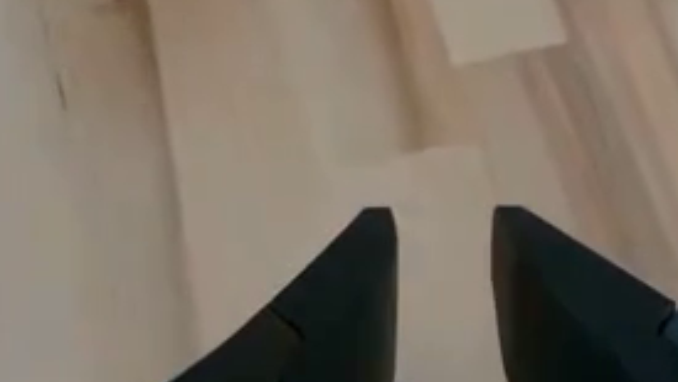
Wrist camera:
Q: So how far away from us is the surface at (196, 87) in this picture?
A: Maybe 255mm.
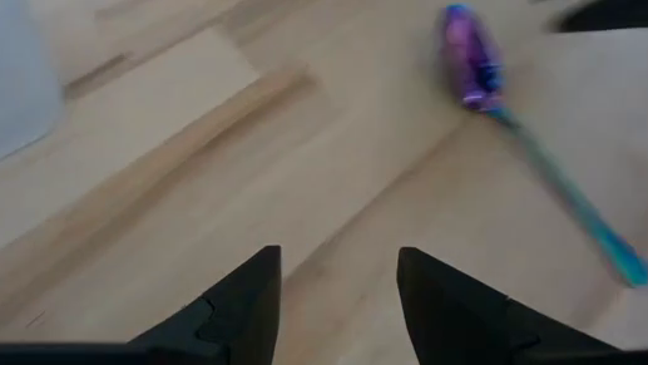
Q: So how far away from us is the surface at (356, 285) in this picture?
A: Maybe 211mm.
